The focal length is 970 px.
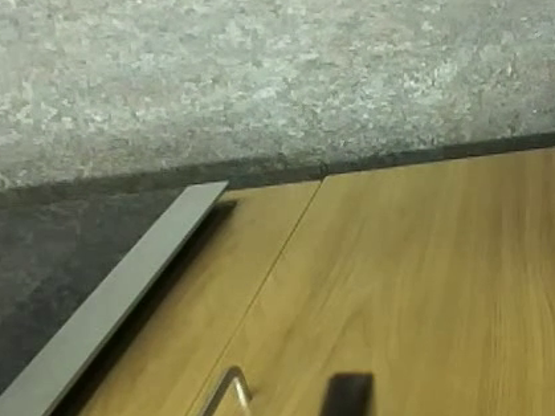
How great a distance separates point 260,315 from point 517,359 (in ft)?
0.732

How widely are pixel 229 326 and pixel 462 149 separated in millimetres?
471

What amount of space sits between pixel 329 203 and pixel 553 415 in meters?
0.455

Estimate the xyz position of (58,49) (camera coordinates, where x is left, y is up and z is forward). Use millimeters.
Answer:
(246, 180, 1199)

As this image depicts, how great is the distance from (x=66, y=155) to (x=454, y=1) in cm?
51.0

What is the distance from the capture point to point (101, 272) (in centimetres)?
85.7

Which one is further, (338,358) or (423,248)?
(423,248)

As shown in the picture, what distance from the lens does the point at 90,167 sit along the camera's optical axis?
1247 millimetres

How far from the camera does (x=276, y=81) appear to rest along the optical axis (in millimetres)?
1142

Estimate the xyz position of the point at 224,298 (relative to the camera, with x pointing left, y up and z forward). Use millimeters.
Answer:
(41, -74, 801)

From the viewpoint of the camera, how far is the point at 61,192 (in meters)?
1.270

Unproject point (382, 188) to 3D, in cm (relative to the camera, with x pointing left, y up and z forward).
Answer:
(-10.5, 1.9, 97.3)

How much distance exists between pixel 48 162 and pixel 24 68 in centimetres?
11.5

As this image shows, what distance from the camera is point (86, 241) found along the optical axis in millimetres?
940

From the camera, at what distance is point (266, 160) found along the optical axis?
118.3cm

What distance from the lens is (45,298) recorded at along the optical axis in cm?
82.6

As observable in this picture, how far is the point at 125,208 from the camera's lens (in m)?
1.014

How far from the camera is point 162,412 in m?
0.649

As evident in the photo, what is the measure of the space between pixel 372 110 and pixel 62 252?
39.4 cm
